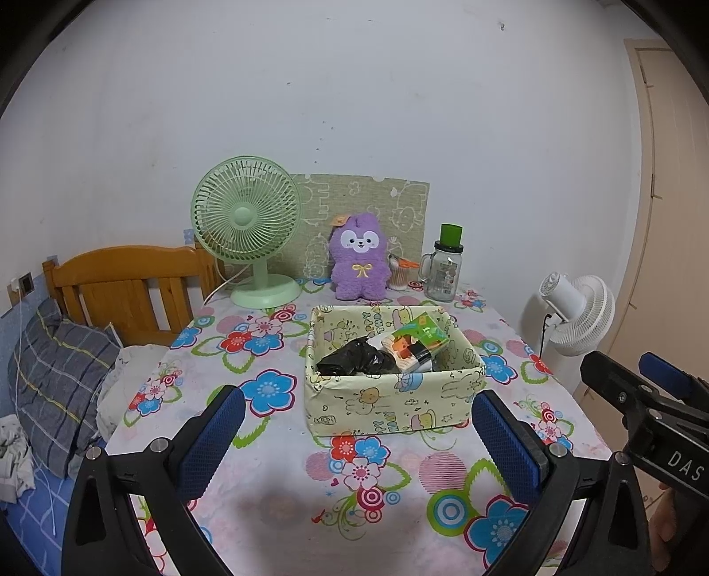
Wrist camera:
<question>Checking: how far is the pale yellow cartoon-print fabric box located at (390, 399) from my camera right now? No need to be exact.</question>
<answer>27 cm</answer>
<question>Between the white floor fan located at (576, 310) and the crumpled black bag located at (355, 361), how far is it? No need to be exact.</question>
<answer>78 cm</answer>
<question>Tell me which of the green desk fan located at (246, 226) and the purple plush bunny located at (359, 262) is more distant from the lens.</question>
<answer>the purple plush bunny</answer>
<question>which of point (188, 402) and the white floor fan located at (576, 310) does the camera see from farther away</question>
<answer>the white floor fan located at (576, 310)</answer>
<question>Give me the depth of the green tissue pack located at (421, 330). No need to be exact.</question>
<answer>33 cm</answer>
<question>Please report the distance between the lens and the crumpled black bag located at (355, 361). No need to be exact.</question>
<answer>29 cm</answer>
